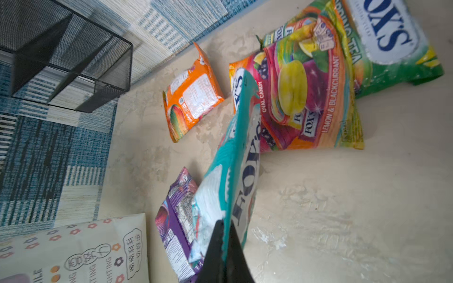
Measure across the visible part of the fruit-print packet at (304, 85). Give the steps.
Physical size ≈ 13.5 cm
Edges: (233, 96), (352, 78)
Size in the image = √((352 − 233)² + (96 − 78)²) = 120 px
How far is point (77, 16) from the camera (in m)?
0.324
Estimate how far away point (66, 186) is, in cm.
59.4
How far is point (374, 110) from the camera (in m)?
0.161
